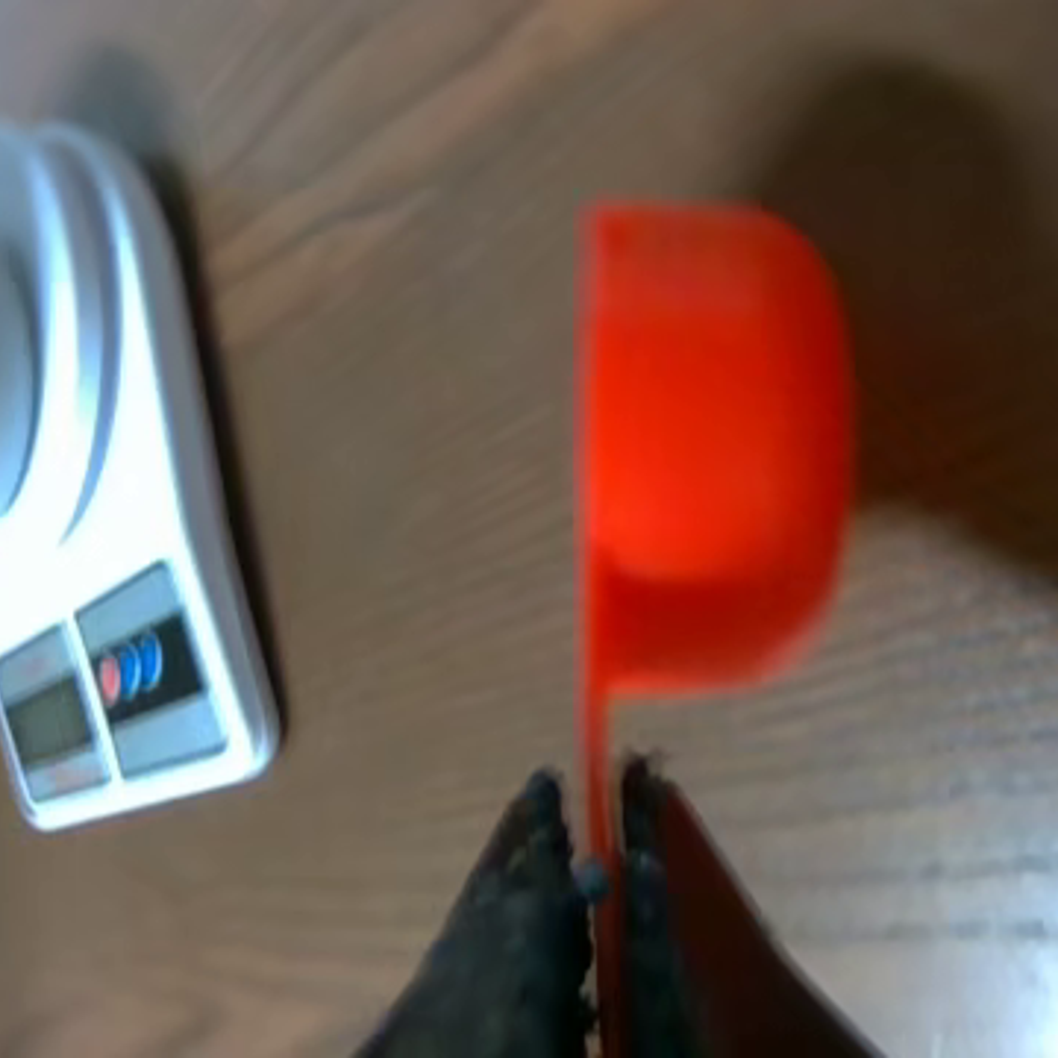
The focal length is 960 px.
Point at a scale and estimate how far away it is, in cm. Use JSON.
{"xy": [113, 618], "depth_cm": 27.7}
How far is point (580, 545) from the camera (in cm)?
19.1
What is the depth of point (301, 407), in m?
0.250
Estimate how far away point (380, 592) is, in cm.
23.0
